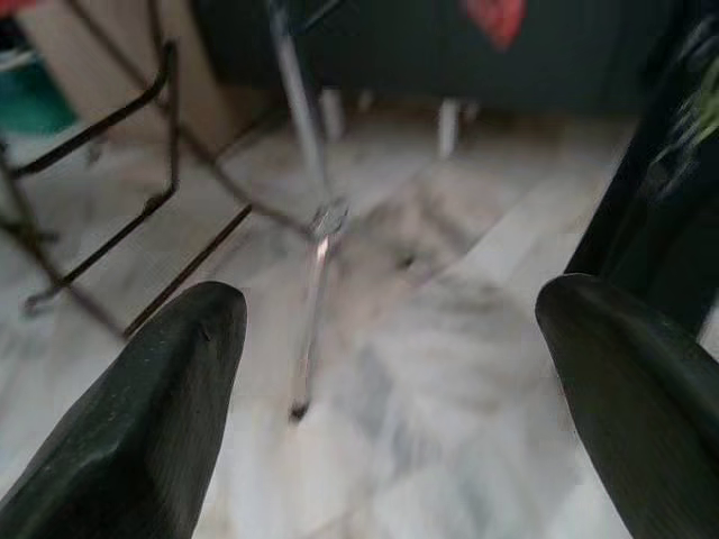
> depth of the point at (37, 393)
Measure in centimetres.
Approx. 92.9 cm
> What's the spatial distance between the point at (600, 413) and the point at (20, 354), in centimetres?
Approx. 123.9 cm
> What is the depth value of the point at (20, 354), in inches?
Approx. 39.8 in
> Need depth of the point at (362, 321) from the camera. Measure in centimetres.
Approx. 96.9 cm
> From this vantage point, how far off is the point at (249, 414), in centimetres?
Approx. 85.5 cm
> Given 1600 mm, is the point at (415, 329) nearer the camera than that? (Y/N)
Y
